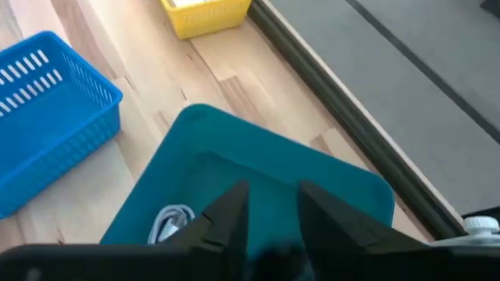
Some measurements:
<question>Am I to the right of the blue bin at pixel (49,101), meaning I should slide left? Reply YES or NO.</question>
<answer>YES</answer>
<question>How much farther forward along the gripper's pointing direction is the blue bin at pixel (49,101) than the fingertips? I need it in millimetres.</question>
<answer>About 187 millimetres</answer>
